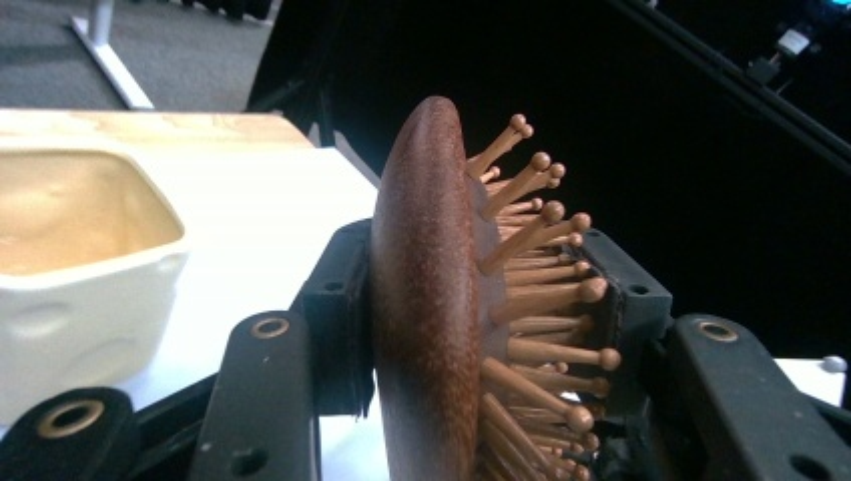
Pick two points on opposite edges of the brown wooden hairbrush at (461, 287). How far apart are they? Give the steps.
True size ~ 4.4 cm
Endpoints: (372, 289), (607, 286)
Size in pixels = sqrt((607 - 372)**2 + (289 - 286)**2) = 235 px
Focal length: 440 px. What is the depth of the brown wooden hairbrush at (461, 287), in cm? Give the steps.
Depth = focal length * true size / size in pixels = 440 * 4.4 / 235 = 8.2 cm
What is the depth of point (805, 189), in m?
0.84
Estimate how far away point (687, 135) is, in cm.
93.0
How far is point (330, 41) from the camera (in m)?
1.31
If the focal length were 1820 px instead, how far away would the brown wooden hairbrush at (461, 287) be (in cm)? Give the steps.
Depth = focal length * true size / size in pixels = 1820 * 4.4 / 235 = 34.1 cm
